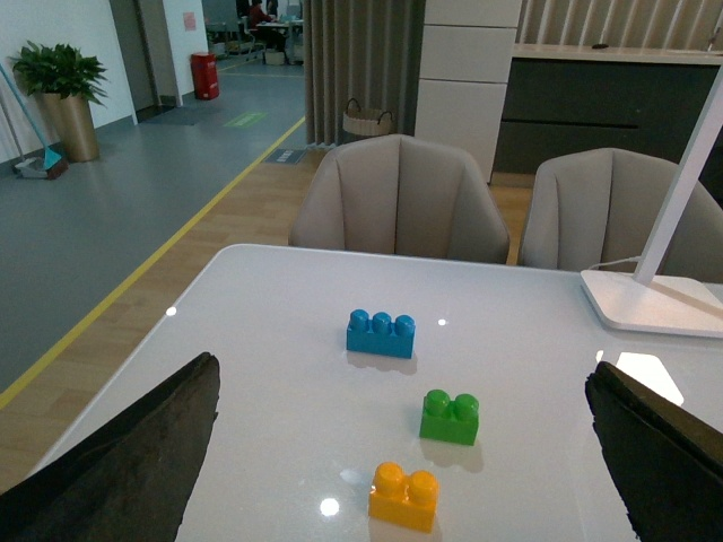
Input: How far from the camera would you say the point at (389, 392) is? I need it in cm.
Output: It's roughly 59.1 centimetres from the lens.
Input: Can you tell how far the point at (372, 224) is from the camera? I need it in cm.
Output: Depth: 101.6 centimetres.
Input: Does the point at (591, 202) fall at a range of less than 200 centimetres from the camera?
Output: yes
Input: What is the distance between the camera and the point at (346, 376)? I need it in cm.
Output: Roughly 61.6 centimetres.
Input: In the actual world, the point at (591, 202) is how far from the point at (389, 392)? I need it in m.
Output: ~0.684 metres
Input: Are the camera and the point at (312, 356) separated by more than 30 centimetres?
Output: yes
